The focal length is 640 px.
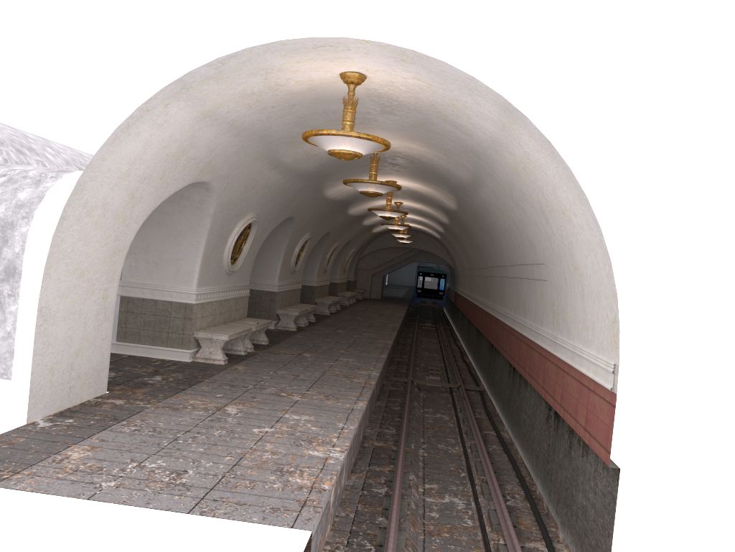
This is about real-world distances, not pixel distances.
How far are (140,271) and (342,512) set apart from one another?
18.1 feet

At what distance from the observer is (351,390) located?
9593mm

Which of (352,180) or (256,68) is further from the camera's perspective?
(352,180)

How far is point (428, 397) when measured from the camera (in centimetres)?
1543

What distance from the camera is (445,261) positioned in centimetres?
3709

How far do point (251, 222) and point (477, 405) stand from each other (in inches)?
260

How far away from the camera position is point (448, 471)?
32.4 feet

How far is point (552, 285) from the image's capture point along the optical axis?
8.70 metres

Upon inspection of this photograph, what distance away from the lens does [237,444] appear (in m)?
6.33

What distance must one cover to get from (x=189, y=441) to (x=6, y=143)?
751cm

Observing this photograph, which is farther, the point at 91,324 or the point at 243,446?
the point at 91,324

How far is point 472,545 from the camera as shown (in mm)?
7250

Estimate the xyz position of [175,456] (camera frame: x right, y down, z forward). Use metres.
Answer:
(-1.75, 1.64, 5.80)

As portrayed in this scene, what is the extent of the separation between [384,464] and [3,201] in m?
6.37

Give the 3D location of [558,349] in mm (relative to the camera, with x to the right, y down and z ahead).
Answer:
(2486, 960, 8302)

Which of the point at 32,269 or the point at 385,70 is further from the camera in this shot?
the point at 32,269

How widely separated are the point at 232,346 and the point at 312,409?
4209mm

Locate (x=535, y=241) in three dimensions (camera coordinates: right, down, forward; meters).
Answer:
(2.40, -0.49, 9.09)

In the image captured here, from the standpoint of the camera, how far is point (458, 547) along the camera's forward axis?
282 inches

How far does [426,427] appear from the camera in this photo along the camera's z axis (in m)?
12.5

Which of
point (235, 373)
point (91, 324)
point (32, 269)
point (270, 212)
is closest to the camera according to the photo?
point (91, 324)

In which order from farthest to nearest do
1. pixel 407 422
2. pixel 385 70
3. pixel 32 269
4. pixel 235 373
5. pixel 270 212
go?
pixel 270 212 > pixel 407 422 > pixel 235 373 > pixel 32 269 > pixel 385 70

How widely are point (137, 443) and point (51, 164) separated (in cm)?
788
